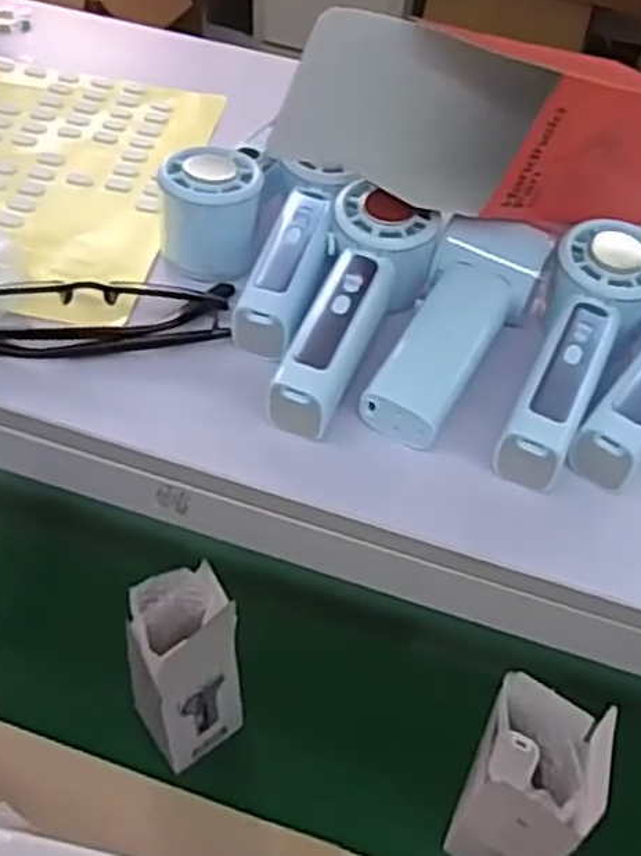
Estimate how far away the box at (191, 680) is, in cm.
71.6
